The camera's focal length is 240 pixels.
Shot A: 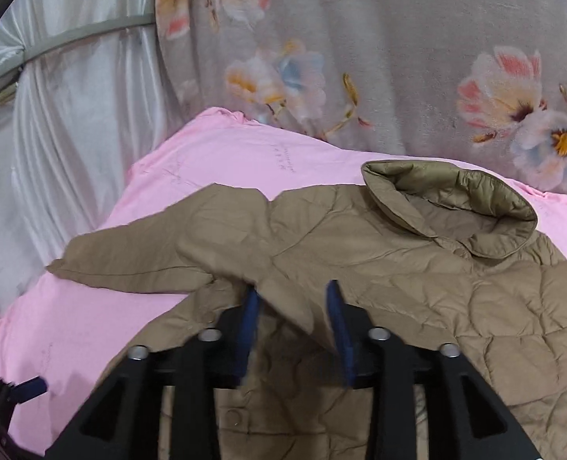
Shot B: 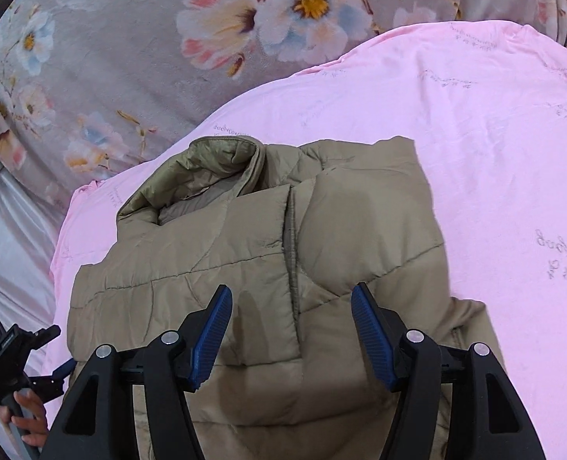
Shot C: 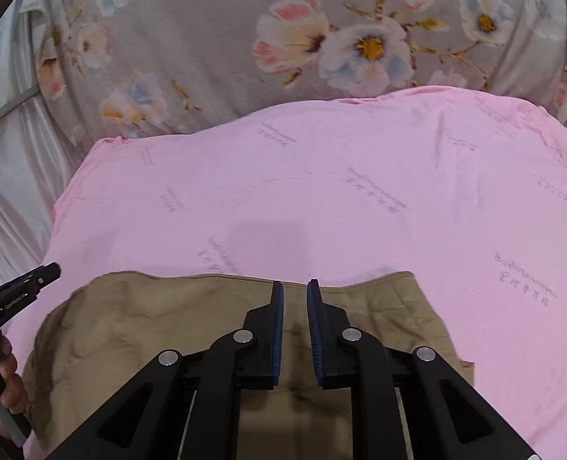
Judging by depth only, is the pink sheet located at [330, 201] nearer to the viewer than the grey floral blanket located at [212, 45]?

yes

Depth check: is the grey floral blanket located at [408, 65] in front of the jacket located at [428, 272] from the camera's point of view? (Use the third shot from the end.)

no

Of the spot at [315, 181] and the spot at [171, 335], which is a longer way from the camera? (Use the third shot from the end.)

the spot at [315, 181]

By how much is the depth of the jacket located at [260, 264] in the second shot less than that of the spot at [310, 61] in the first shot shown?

254 mm

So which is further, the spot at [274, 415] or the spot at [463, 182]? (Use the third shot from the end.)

the spot at [463, 182]

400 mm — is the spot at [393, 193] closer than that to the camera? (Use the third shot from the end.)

yes

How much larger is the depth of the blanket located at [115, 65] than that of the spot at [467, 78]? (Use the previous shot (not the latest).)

106 mm

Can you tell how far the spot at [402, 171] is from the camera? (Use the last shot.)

309 mm

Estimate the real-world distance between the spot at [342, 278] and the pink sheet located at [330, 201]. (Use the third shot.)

117 mm

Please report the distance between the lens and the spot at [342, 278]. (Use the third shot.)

225 mm

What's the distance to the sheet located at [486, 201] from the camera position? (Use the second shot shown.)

137 mm

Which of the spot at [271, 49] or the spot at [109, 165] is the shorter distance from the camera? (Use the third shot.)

the spot at [271, 49]

